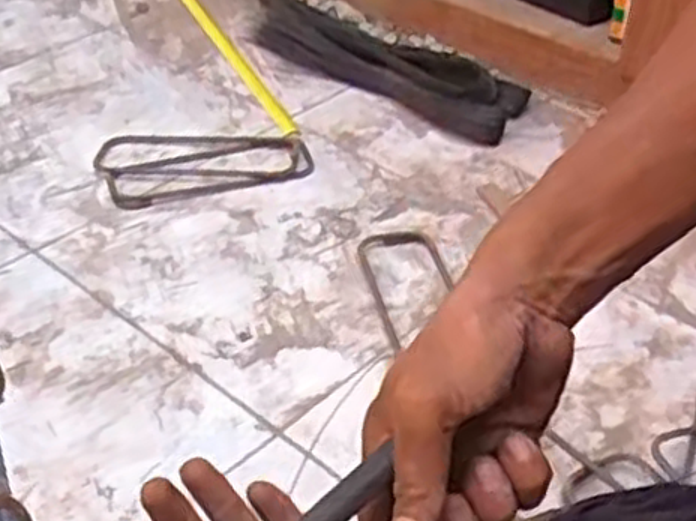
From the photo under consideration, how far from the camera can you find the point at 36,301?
3.450 feet

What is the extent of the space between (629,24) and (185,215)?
23.84 inches

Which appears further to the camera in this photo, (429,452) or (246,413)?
(246,413)

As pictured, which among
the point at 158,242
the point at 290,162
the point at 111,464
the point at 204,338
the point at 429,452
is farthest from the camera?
the point at 290,162

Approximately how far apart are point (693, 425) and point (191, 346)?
0.50 metres

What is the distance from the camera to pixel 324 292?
1071 millimetres

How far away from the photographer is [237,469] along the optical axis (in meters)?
0.88

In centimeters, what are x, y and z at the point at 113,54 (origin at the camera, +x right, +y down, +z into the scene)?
(-35.1, -30.7, 149.1)

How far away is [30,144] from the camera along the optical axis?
1.29m

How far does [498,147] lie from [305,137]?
257 millimetres

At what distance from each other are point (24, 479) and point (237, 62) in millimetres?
797

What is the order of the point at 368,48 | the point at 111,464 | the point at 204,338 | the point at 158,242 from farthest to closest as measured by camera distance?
the point at 368,48 > the point at 158,242 > the point at 204,338 > the point at 111,464

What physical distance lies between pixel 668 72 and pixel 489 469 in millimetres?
195

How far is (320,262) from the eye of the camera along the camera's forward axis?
1.11 m

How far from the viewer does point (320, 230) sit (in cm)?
115.4

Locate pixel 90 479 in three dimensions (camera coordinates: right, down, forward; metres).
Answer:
(-0.228, 0.195, 0.865)

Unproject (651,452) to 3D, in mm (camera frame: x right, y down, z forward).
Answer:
(276, 174, 874)

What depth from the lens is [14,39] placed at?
1511 millimetres

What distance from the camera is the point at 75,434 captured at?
907mm

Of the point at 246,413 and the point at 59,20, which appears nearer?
the point at 246,413

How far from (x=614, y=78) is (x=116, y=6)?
815mm

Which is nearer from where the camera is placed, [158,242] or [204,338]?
[204,338]

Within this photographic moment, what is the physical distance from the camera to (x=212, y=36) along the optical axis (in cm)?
155.8
